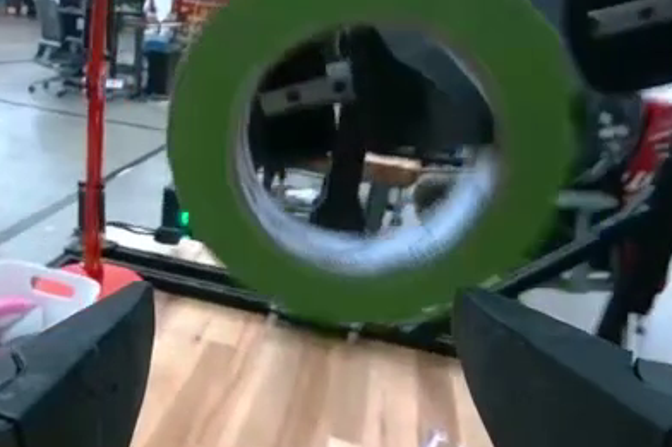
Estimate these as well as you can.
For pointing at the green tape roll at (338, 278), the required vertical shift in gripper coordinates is down.
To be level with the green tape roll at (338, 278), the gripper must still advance 6.3 centimetres.
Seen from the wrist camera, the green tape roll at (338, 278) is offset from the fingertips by 1.4 centimetres right.
